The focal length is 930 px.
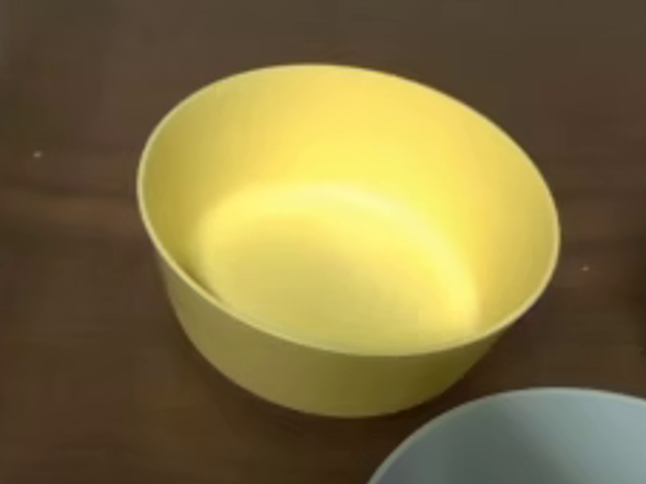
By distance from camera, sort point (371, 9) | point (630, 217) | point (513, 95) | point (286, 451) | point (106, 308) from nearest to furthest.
point (286, 451)
point (106, 308)
point (630, 217)
point (513, 95)
point (371, 9)

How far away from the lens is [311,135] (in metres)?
0.313

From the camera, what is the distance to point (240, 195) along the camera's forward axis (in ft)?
1.028

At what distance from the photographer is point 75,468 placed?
244 mm

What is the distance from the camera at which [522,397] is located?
226 mm

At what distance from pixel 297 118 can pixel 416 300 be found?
0.070m

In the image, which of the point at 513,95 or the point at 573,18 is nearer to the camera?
the point at 513,95

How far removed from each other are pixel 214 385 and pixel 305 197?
3.26 inches

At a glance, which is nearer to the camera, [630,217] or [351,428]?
[351,428]

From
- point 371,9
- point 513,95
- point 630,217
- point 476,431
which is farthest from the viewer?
point 371,9

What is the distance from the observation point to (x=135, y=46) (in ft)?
1.246

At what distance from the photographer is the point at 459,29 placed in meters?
0.424

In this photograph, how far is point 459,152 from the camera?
0.303 meters

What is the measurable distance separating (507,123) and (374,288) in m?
0.112

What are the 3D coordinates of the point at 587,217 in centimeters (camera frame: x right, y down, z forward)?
(9.3, -1.0, 34.3)

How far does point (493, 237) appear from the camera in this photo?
11.61 inches

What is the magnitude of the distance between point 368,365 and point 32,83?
19.9 centimetres

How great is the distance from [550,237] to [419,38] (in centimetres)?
17.5

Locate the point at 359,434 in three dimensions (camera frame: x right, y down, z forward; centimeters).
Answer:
(0.9, 5.2, 26.5)

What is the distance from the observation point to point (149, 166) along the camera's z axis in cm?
26.5

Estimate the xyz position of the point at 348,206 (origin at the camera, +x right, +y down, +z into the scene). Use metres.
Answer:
(0.008, -0.013, 0.325)

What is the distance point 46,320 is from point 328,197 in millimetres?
106

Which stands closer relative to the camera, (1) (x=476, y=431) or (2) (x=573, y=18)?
(1) (x=476, y=431)
